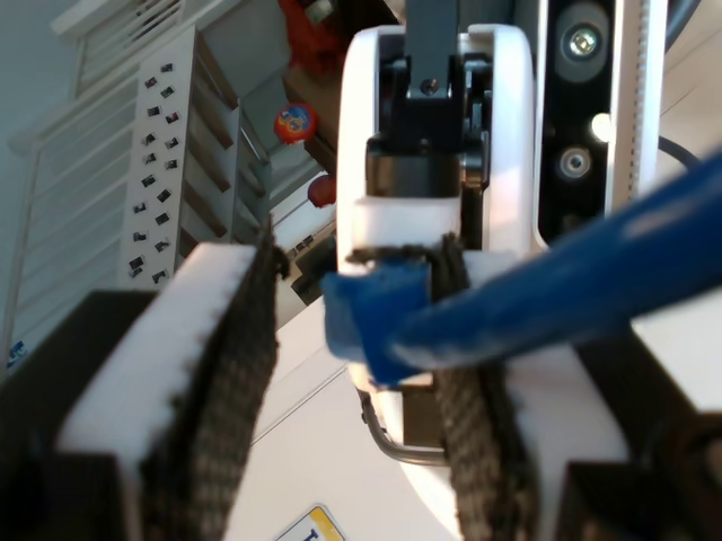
**Which would the camera see as farther away: pixel 687,98 or pixel 158,280?**
The farther one is pixel 158,280.

**Work out how far pixel 138,42 is from the camera's viewpoint.**
About 364 cm from the camera.

**At what distance from the camera does pixel 252,512 appear?**
That's 140 cm.

**Estimate the real-world distance between pixel 687,98 and pixel 352,478.**
It comes to 105 cm.

**Could you tell me how far apart pixel 138,42 and pixel 332,411 really are?**
Straight line: 290 cm.

**Find the depth of pixel 352,478.**
The depth is 136 cm.

**Answer this for the image: pixel 332,411 closer to the camera than pixel 75,131?**
Yep.

